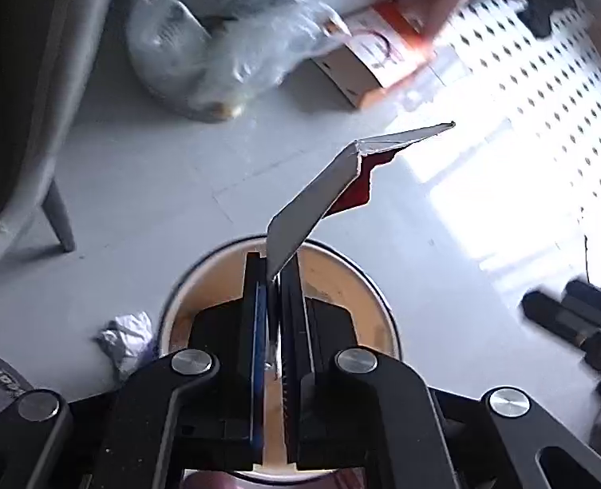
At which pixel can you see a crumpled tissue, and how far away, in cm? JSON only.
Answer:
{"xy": [124, 339], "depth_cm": 76.6}

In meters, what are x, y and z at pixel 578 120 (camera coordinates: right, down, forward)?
(1.054, -0.412, 1.596)

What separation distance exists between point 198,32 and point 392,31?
1.849 feet

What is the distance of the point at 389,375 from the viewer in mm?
79

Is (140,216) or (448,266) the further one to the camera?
(448,266)

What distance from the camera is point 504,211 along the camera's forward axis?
1245 mm

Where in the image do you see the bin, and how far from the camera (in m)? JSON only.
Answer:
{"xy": [172, 311], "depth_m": 0.419}

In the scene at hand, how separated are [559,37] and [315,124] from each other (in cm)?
145.5

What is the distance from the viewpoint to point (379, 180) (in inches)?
43.42

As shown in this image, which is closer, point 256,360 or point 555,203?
point 256,360

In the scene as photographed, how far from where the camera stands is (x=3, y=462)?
58mm

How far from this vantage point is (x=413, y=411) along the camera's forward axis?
0.232 ft

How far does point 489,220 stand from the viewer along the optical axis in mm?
1207

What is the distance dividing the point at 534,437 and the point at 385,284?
38.12 inches

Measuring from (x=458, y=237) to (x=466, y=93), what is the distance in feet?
1.588

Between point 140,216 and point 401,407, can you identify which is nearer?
point 401,407

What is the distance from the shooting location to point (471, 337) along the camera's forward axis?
3.481ft

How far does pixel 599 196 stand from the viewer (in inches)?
58.14

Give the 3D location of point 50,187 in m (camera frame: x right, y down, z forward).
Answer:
(-0.304, -0.060, 0.543)
